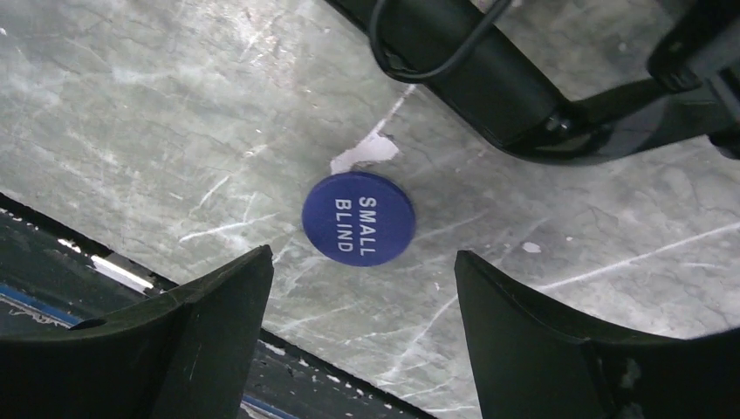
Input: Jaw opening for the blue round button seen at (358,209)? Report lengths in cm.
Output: 4.8 cm
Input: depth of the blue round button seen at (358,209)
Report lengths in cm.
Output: 15.6 cm
